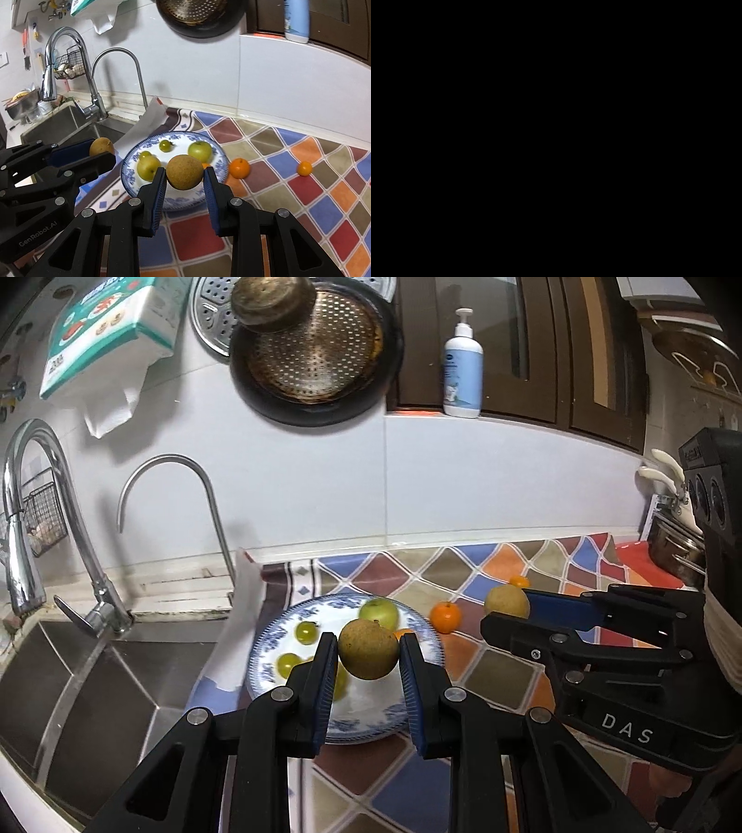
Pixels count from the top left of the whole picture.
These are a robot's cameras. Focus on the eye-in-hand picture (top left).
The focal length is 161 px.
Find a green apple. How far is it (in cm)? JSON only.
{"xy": [200, 150], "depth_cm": 30.6}
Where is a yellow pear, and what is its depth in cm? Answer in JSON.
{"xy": [148, 166], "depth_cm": 27.9}
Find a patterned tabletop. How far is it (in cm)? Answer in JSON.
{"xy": [300, 157], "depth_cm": 30.6}
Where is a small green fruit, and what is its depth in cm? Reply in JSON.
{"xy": [165, 146], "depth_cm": 36.3}
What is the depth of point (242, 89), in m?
0.366
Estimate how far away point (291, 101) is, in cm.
31.4
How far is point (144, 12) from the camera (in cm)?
36.7
